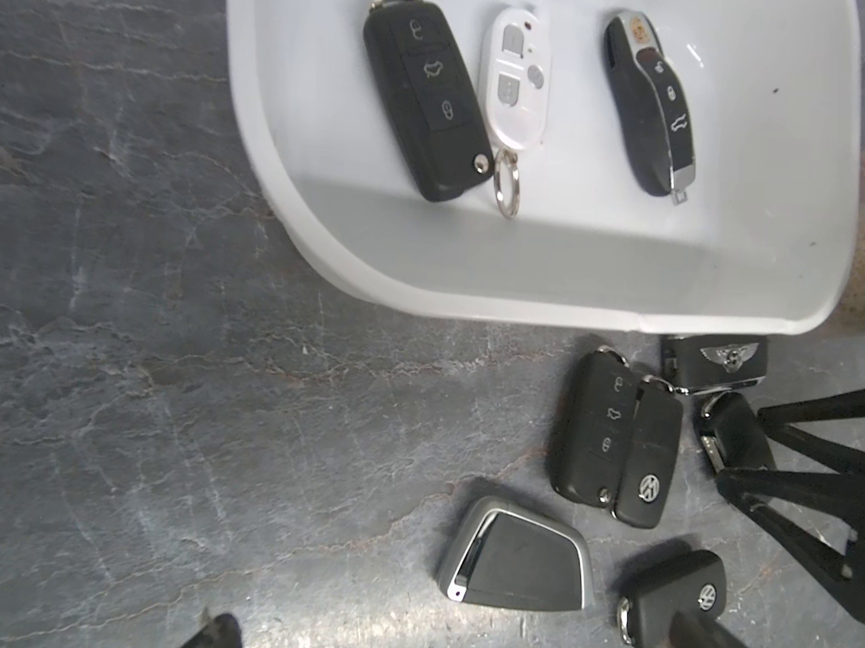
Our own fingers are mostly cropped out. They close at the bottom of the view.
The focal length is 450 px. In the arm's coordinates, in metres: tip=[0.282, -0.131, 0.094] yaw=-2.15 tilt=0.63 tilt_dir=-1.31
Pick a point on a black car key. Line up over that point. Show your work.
Black car key: pixel (418, 68)
Spot straight below the gripper: (355, 512)
Error right in the picture ≈ 0.018 m
Error up in the picture ≈ 0.152 m
Picture right, in the arm's axes = (cos(yaw), sin(yaw)) = (cos(-2.15), sin(-2.15)) = (-0.547, -0.837)
Picture up, in the arm's axes = (-sin(yaw), cos(yaw)) = (0.837, -0.547)
Move = error right × picture right + error up × picture up = 0.018 × (-0.547, -0.837) + 0.152 × (0.837, -0.547) = (0.117, -0.098) m
New position = tip + move = (0.282, -0.131) + (0.117, -0.098) = (0.399, -0.229) m
Distance to move = √(0.117² + (-0.098)²) = 0.153 m
Lined up before the move (within 0.02 m)? 0.153 ≥ 0.02, so no
